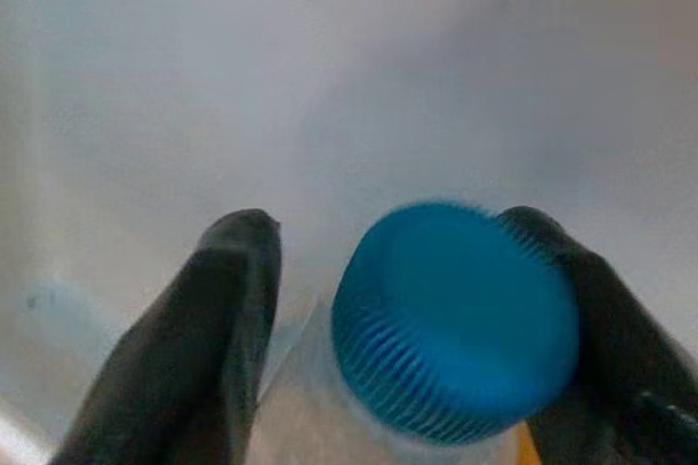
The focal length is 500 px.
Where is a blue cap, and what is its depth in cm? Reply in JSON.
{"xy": [455, 315], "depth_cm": 6.5}
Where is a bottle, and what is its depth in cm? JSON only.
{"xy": [444, 340], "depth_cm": 6.4}
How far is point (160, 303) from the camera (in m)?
0.069
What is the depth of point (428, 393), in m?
0.063
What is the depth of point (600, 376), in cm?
6.2
